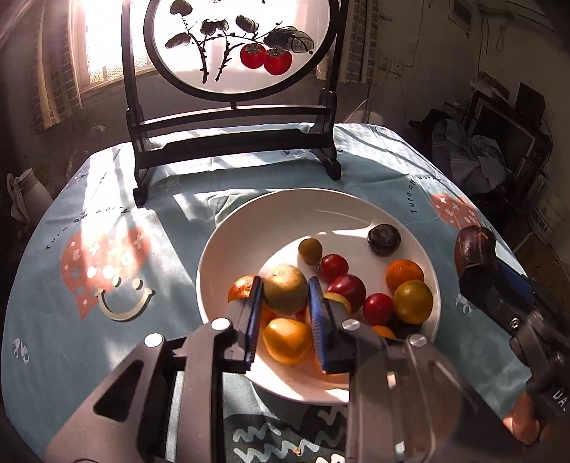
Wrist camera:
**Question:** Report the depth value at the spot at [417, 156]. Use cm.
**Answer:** 46.2

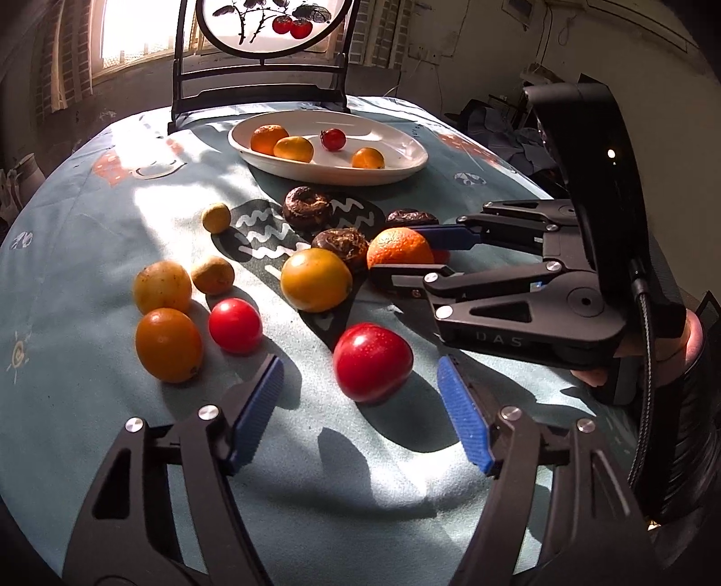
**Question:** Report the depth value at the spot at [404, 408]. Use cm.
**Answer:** 13.7

